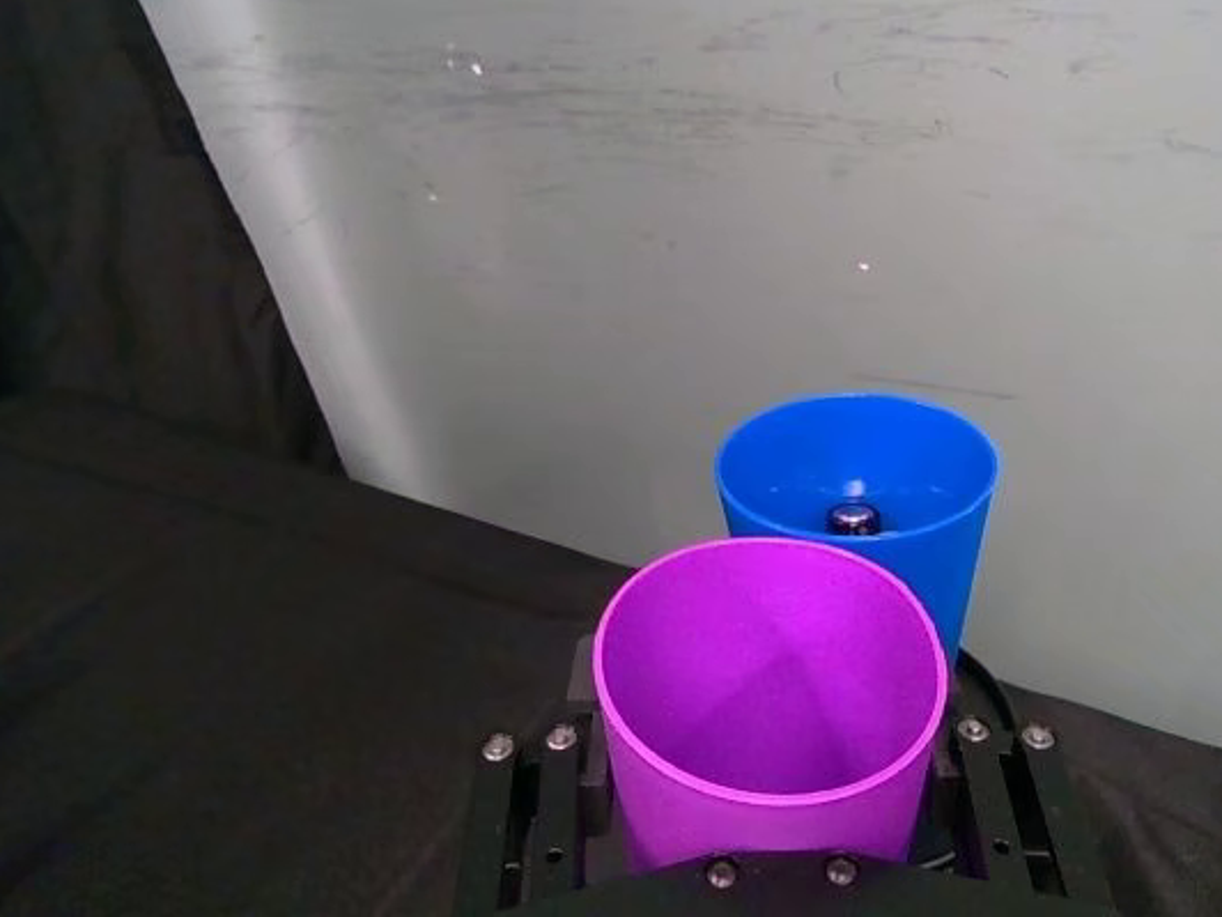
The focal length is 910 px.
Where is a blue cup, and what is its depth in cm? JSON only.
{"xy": [892, 456], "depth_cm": 24.4}
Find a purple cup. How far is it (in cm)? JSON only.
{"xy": [770, 669], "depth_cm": 14.8}
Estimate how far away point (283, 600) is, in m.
0.455
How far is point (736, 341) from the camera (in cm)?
72.3
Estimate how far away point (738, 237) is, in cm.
67.5
